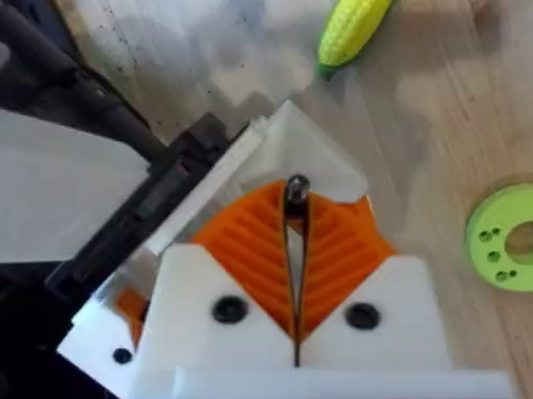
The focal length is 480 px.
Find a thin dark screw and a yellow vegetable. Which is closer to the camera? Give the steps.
Thin dark screw: at (295, 194), depth ≈ 18.4 cm
Yellow vegetable: at (360, 16), depth ≈ 32.2 cm
Compare the depths: 18.4 < 32.2
Answer: thin dark screw
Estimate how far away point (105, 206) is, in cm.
19.7
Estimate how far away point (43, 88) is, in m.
0.21
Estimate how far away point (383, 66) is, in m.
0.36
